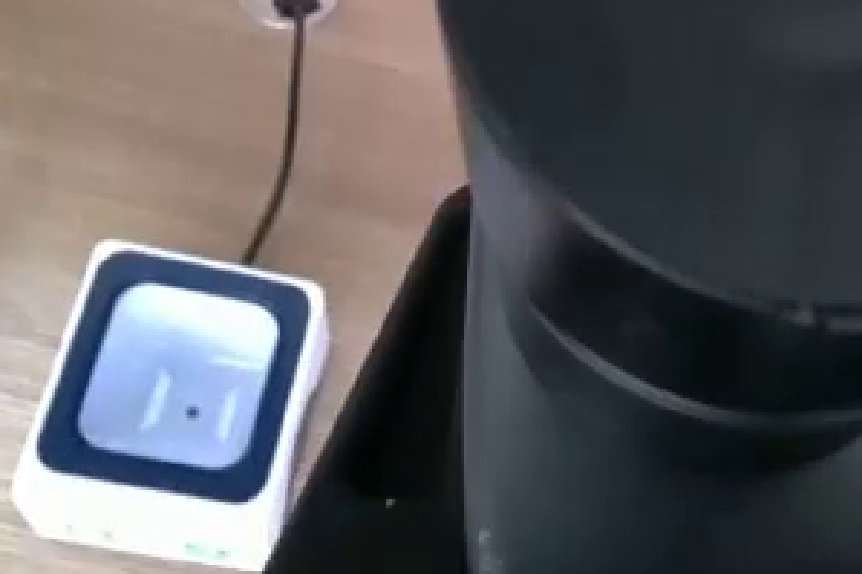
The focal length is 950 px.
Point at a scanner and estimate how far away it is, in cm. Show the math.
Location: (183, 390)
Edge pixels: (134, 552), (211, 260)
Apparent span = sqrt((211 - 134)^2 + (552 - 260)^2) = 302 px
True span ≈ 12.1 cm
Depth = focal length * true span / apparent span = 950 * 12.1 / 302 = 38.1 cm
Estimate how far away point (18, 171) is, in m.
0.454
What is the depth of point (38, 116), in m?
0.468
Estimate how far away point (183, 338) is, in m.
0.387
